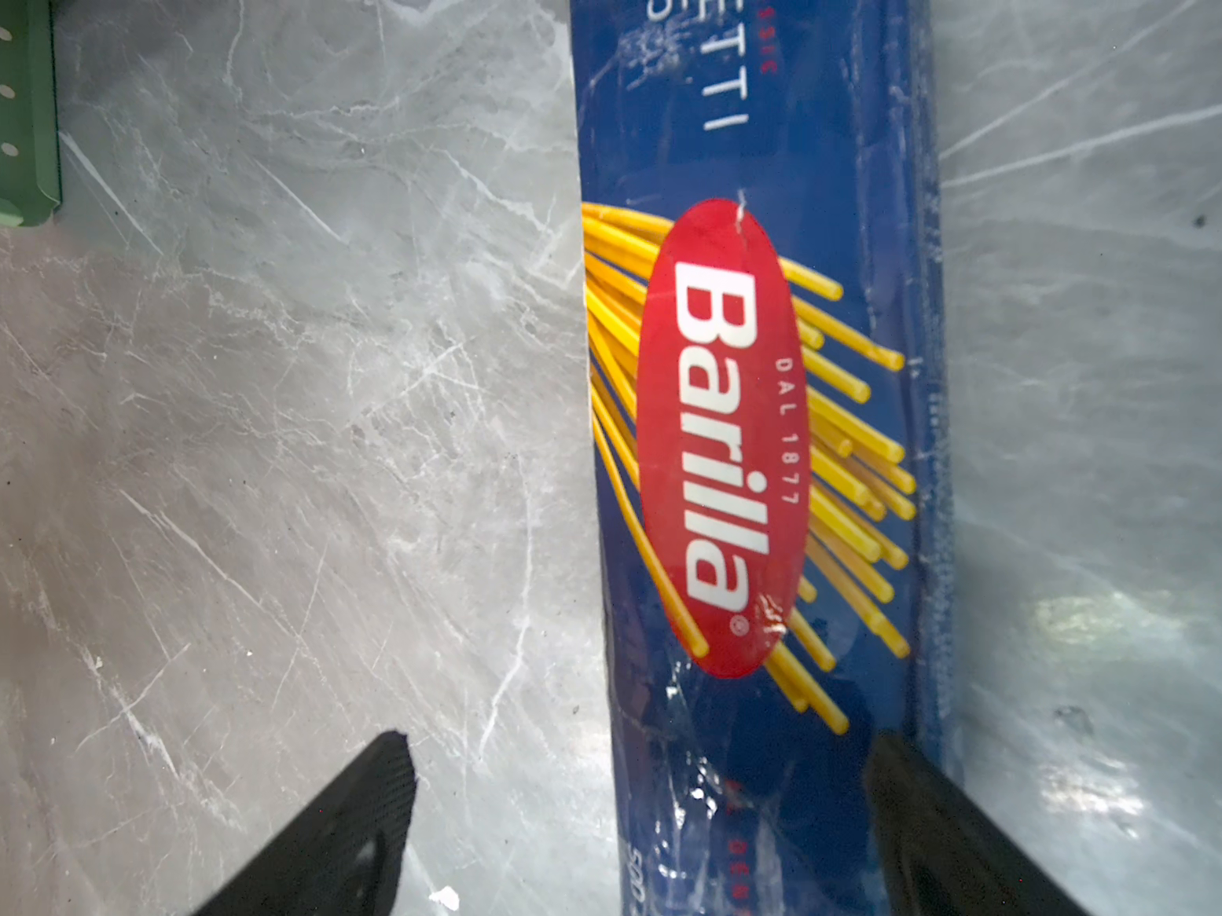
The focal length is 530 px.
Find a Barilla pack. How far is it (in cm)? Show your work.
Pixel: (755, 109)
Opposite edges: (597, 476), (946, 459)
Span in the image = √((946 - 597)² + (476 - 459)²) = 349 px
Actual span ≈ 6.7 cm
Depth = focal length × actual span / span in the image = 530 × 6.7 / 349 = 10.2 cm
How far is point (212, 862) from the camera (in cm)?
24.2
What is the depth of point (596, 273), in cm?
11.4
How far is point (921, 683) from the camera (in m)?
0.093
